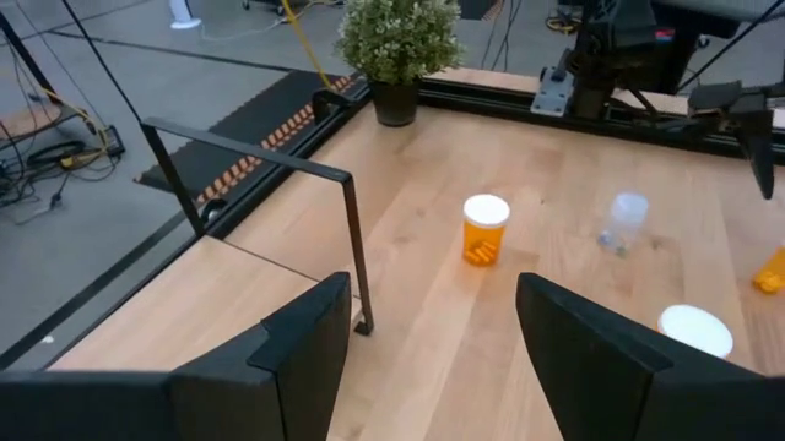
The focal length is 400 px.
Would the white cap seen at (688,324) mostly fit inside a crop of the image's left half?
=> No.
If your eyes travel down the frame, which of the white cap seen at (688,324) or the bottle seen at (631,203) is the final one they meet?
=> The white cap.
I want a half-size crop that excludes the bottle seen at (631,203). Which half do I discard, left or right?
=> Right.
